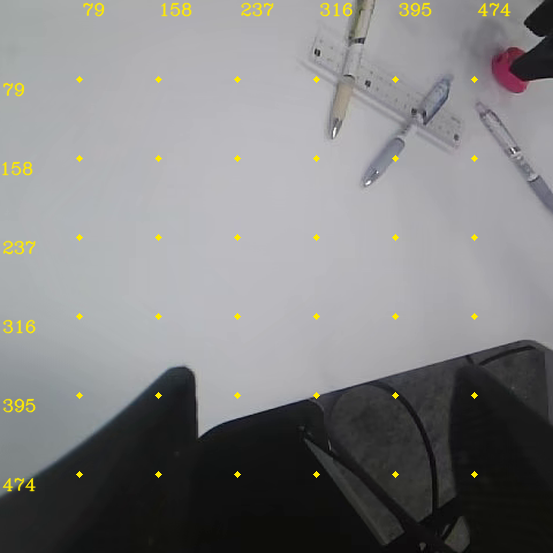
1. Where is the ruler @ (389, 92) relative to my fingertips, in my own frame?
right: 6.1 cm / up: 2.8 cm / forward: 42.4 cm
